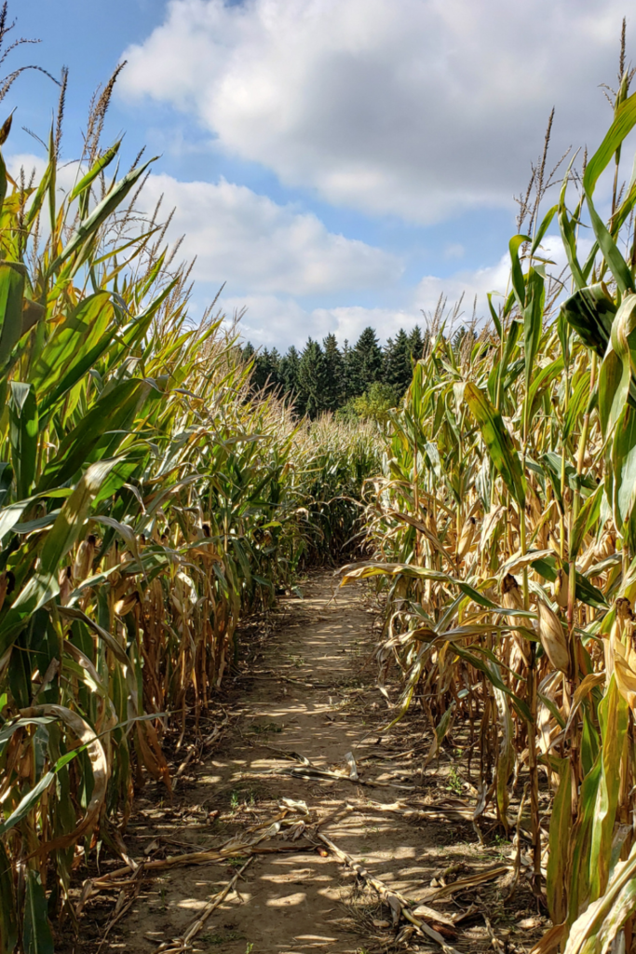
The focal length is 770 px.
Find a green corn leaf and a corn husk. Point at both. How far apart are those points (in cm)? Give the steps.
Green corn leaf: at (606, 786), depth ≈ 212.3 cm
Corn husk: at (553, 637), depth ≈ 221.1 cm
Offset in the image plane ≈ 41.0 cm
Depth offset = 221.1 − 212.3 = 8.8 cm
Straight-line distance = √(offset in the image plane² + depth offset²) = √(41.0² + 8.8²) = 41.9 cm
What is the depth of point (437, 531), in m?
2.59
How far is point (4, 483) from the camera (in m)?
2.17
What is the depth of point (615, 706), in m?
2.12
